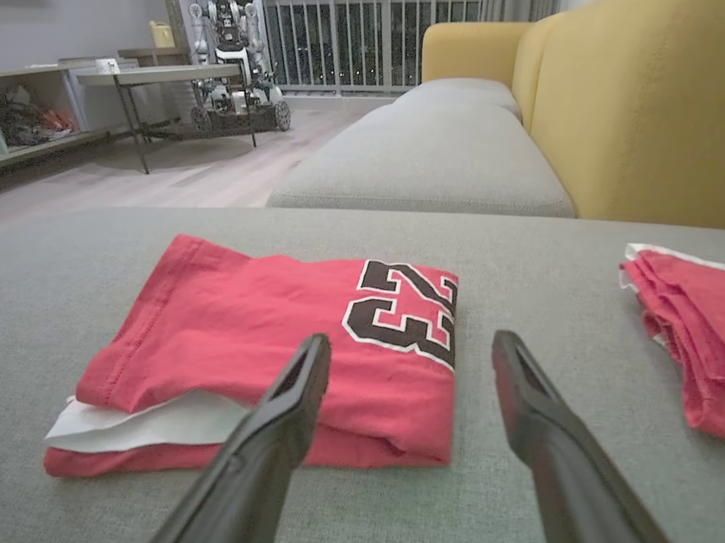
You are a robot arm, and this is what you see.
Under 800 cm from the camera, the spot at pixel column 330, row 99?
Yep.
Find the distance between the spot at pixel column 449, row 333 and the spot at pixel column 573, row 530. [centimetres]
18.8 cm.
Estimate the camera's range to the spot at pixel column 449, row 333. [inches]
9.6 in.
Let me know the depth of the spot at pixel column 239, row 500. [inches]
2.5 in.
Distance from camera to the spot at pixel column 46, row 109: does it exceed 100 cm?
Yep.
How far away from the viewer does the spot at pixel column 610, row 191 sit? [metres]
0.602 m.
